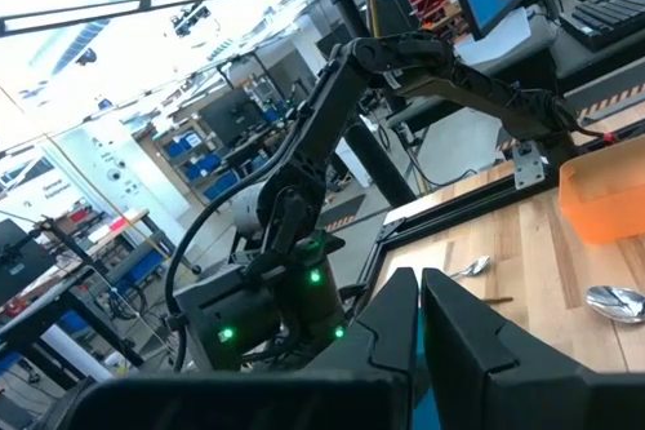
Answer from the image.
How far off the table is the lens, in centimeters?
36.3
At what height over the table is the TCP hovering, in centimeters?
30.3
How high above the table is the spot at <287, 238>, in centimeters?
26.4
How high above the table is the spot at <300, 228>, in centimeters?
26.2
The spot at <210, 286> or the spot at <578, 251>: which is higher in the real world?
spot at <210, 286>
